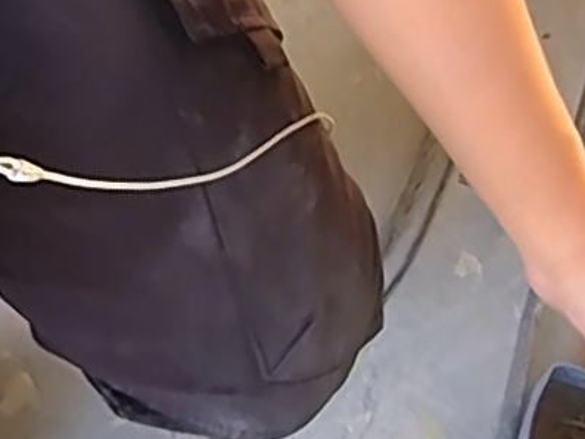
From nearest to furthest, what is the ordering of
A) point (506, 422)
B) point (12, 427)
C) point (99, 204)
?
point (99, 204), point (506, 422), point (12, 427)

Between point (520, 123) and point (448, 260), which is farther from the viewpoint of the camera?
point (448, 260)

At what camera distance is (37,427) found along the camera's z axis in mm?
653

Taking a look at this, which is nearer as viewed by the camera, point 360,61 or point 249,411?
point 249,411

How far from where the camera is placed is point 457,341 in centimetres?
63.0

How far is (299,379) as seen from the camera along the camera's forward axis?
40.1cm

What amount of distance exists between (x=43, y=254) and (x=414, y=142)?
353 millimetres

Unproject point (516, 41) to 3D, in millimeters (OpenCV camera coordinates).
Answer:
(103, -81, 392)

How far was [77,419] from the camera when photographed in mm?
654

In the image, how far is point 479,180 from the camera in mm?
434

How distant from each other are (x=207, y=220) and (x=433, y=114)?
12.2 cm

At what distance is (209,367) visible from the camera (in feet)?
1.30

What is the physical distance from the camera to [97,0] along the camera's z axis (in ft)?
1.26

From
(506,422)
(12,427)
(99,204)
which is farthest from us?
(12,427)

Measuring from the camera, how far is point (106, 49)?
38.0cm

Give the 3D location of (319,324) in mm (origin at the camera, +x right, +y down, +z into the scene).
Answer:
(12, 49, 401)

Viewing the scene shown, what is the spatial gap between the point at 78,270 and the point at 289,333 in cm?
9.8

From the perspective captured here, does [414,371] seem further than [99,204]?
Yes

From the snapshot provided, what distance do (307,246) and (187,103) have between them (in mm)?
83

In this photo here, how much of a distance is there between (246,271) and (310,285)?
0.102ft

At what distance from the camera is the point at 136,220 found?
1.255 feet

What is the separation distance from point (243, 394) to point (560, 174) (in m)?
0.19

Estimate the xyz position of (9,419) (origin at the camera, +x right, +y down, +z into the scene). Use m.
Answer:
(-0.208, 0.148, 0.657)
